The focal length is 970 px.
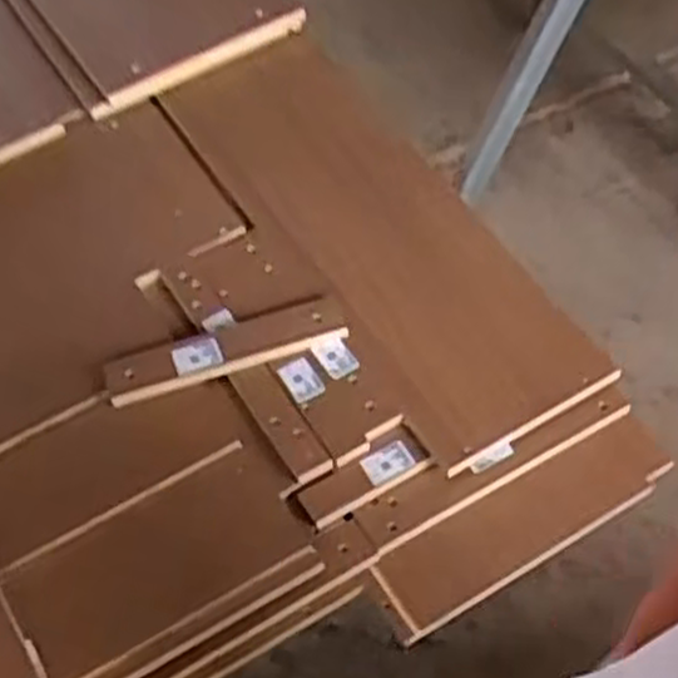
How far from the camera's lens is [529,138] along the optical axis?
206.8cm

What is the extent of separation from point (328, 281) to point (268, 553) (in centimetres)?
38.9

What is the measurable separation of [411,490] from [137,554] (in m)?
0.34

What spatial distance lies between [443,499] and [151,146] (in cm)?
69.5

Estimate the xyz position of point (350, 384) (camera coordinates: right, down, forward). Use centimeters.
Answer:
(1.5, 6.0, 124.7)

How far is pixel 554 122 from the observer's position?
2111mm

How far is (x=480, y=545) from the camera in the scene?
116.7 cm

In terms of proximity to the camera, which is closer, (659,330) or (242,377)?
(242,377)

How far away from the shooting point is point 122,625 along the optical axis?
1.09m

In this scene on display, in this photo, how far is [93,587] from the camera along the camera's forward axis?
1093mm

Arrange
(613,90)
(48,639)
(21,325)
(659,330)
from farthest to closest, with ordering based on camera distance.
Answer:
(613,90) → (659,330) → (21,325) → (48,639)

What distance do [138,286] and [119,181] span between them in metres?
0.17

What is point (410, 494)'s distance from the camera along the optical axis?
46.52 inches

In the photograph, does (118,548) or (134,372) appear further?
(134,372)

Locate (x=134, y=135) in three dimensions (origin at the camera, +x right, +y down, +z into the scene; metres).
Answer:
(-0.299, -0.293, 1.494)

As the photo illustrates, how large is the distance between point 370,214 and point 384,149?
12.2 centimetres

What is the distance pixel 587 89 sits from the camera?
2.15m

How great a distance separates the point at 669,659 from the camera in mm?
524

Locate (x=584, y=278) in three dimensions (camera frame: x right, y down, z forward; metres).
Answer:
(0.462, -0.109, 1.841)

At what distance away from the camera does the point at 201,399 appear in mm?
1243

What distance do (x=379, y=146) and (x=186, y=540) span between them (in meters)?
0.62

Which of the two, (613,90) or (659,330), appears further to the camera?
(613,90)

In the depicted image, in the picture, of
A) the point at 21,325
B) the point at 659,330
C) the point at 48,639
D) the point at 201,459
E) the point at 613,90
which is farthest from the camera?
the point at 613,90
